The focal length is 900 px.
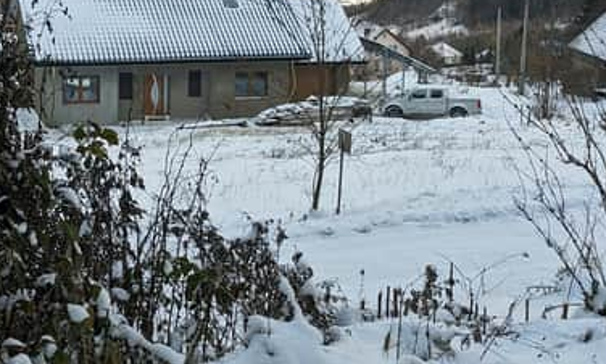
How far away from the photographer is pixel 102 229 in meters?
4.15

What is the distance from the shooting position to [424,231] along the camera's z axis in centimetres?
1031

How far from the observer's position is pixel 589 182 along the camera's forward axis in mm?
13318

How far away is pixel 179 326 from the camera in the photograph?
449cm

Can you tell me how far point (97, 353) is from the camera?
152 inches

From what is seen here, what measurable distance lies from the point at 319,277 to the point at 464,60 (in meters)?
61.0

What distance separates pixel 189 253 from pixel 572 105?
100 inches

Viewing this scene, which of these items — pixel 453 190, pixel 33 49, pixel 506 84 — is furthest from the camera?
pixel 506 84

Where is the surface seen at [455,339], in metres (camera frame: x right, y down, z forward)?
(0.76, 0.79, 4.69)

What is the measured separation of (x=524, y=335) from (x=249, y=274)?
4.89 feet

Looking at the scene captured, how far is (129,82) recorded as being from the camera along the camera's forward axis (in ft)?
95.8

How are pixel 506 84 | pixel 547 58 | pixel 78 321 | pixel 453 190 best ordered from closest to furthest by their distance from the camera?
pixel 78 321
pixel 547 58
pixel 453 190
pixel 506 84

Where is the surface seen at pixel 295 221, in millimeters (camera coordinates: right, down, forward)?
(-102, 490, 11548)

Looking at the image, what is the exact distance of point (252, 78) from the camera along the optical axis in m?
30.5

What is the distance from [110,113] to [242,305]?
25464 mm

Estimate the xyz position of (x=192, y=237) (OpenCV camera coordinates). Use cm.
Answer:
(-58, 29, 475)

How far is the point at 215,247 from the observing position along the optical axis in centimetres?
472

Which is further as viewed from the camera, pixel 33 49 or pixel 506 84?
pixel 506 84

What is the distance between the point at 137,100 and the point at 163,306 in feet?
83.6

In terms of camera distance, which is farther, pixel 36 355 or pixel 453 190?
pixel 453 190

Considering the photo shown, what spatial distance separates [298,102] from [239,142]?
267 inches

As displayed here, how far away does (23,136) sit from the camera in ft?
12.1

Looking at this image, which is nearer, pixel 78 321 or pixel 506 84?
pixel 78 321
